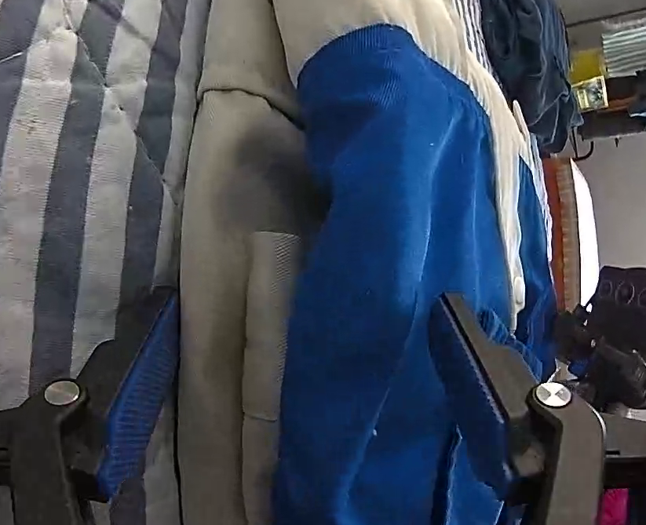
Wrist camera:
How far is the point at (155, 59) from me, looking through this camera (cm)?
11.5
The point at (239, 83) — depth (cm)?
12.0
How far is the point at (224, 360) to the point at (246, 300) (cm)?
1.6
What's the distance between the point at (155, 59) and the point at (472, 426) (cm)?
11.6
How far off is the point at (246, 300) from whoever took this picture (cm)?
11.6
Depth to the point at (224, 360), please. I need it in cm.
11.5
